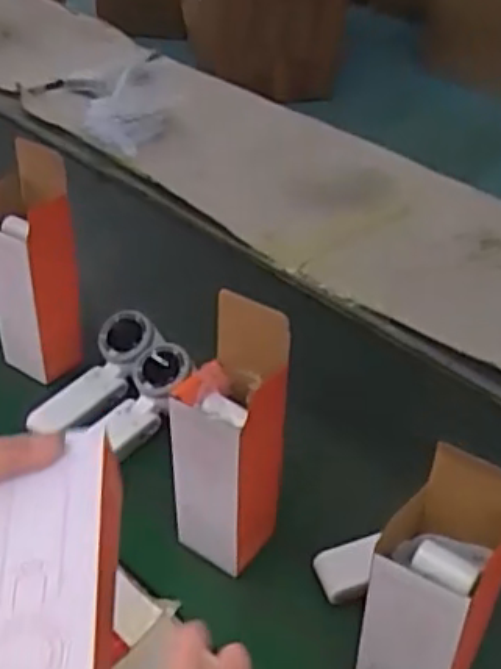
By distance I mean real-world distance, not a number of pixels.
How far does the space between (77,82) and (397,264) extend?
0.608 m

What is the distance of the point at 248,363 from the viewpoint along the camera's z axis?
2.121 ft

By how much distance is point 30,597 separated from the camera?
0.404 meters

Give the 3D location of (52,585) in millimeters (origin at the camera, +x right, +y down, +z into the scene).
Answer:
(-93, 117, 408)

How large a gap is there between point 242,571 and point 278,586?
0.109 feet

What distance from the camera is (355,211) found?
1.174 meters

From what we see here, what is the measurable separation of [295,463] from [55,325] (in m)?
0.294

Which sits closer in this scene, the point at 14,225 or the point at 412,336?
the point at 14,225

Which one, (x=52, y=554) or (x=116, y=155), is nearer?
(x=52, y=554)

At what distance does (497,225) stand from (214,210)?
36.6cm

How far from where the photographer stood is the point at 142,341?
2.869 ft

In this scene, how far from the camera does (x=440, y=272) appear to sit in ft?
3.688

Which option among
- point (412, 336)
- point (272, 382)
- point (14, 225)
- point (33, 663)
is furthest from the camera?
point (412, 336)

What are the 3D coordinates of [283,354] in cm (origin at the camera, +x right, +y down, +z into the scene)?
(2.3, 1.4, 63.3)

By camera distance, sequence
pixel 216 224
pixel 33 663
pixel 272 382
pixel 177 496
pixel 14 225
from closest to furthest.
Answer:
pixel 33 663 < pixel 272 382 < pixel 177 496 < pixel 14 225 < pixel 216 224

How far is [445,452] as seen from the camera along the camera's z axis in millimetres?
525

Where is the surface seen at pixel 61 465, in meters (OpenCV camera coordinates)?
(-0.098, 0.067, 0.449)

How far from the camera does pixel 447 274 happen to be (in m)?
1.117

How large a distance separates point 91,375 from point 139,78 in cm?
63.2

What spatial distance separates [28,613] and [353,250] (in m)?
0.797

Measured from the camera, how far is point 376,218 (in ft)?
3.725

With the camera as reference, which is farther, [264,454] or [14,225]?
[14,225]

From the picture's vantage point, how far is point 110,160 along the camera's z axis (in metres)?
1.244
